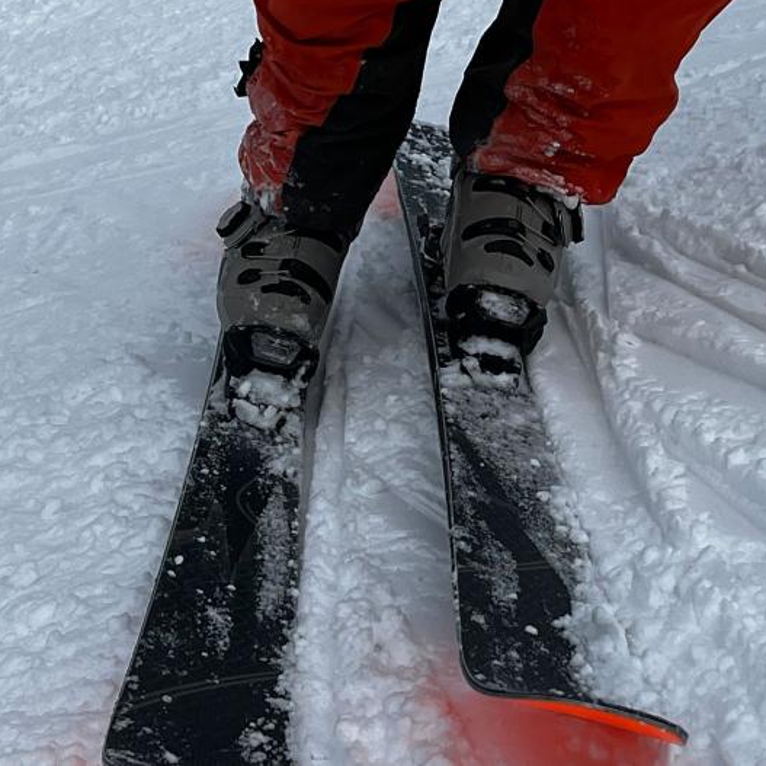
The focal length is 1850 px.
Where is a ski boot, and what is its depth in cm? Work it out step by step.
Location: (503, 265)
Opposite edges: (490, 371), (512, 178)
Apparent span = sqrt((512 - 490)^2 + (371 - 178)^2) = 194 px
Real span: about 24.8 cm
Depth = focal length * real span / apparent span = 1850 * 24.8 / 194 = 236.5 cm
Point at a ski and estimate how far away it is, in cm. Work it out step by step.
Location: (500, 494)
Opposite edges: (413, 128), (561, 712)
Apparent span = sqrt((561 - 413)^2 + (712 - 128)^2) = 602 px
Real span: about 66.6 cm
Depth = focal length * real span / apparent span = 1850 * 66.6 / 602 = 204.7 cm
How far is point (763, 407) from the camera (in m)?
2.176
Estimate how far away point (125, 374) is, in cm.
241.9
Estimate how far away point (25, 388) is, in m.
2.413
